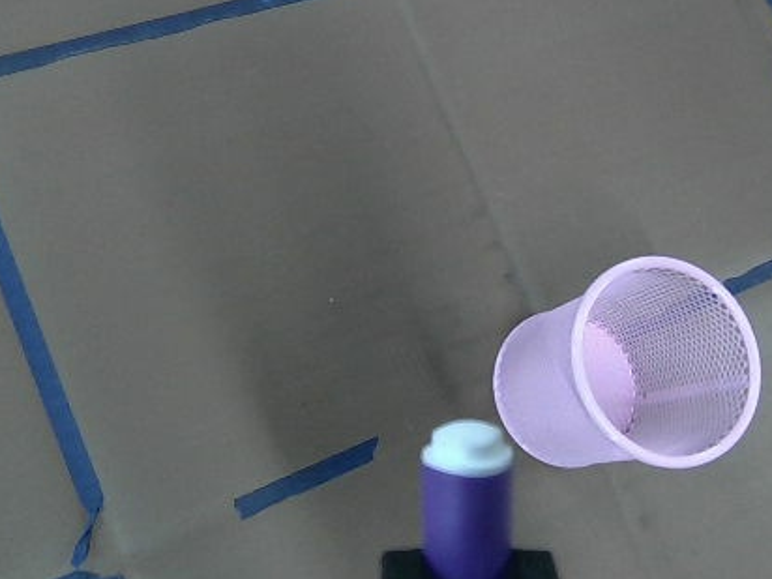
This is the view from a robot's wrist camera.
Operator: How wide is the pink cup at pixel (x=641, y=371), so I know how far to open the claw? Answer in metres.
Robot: I'd estimate 0.084 metres.
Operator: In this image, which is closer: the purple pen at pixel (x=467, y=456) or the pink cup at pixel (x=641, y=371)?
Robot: The purple pen, by the look of it.
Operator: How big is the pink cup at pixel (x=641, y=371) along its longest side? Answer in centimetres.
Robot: I'd guess 12.5 centimetres.
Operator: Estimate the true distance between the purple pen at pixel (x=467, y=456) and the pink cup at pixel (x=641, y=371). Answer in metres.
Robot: Around 0.337 metres, point to point.
